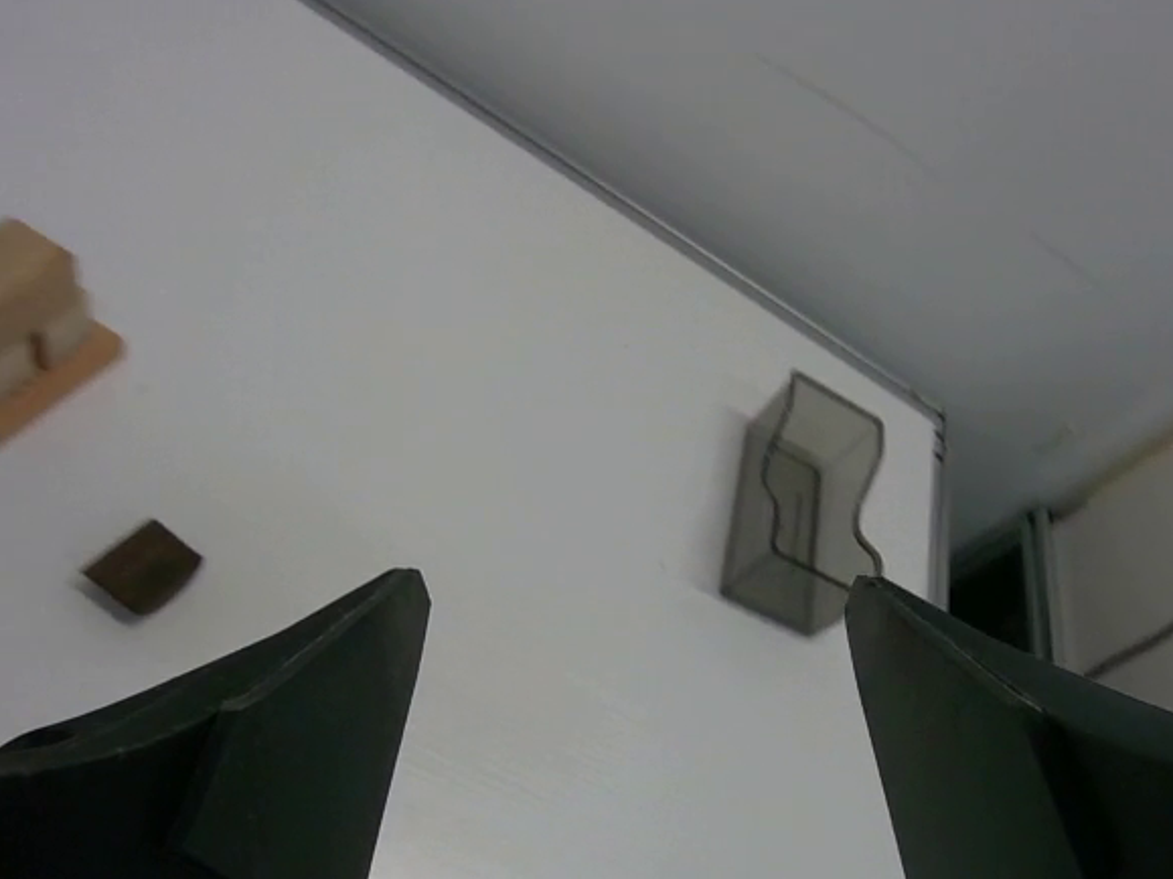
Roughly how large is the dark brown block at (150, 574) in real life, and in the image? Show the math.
Real size: about 3.1 cm
Edges: (119, 543), (174, 597)
Size in the image = sqrt((174 - 119)^2 + (597 - 543)^2) = 77 px
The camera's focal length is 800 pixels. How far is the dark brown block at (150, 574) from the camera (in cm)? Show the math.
Depth = focal length * real size / size in the image = 800 * 3.1 / 77 = 32.2 cm
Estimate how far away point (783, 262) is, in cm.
74.1
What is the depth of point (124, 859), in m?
0.07
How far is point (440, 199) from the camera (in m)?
0.56
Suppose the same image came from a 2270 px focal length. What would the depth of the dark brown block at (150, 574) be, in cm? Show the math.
Depth = focal length * real size / size in the image = 2270 * 3.1 / 77 = 91.4 cm
